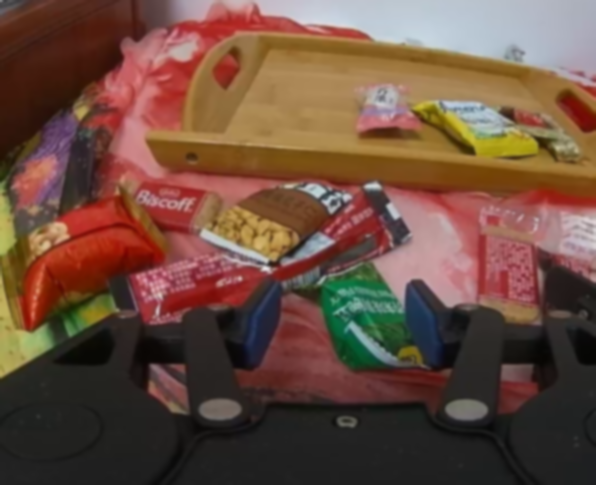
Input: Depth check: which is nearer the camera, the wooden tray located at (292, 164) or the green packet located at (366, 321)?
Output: green packet
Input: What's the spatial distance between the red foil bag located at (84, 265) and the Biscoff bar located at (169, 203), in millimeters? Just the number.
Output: 72
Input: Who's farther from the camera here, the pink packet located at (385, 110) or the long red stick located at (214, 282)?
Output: pink packet
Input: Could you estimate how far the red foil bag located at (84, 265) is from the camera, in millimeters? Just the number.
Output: 182
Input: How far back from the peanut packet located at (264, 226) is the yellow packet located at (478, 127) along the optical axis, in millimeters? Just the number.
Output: 65
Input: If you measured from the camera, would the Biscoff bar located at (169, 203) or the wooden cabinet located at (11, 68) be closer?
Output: Biscoff bar
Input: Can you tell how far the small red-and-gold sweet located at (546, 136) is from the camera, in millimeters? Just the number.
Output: 282
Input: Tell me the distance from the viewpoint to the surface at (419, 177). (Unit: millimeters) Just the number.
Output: 253
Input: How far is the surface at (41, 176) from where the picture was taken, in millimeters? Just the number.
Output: 275
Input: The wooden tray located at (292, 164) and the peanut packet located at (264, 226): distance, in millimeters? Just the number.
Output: 61
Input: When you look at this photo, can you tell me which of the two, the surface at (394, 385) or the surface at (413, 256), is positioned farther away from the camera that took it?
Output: surface at (413, 256)
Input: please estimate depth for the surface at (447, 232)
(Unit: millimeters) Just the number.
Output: 235
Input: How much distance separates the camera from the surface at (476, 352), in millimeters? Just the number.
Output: 78
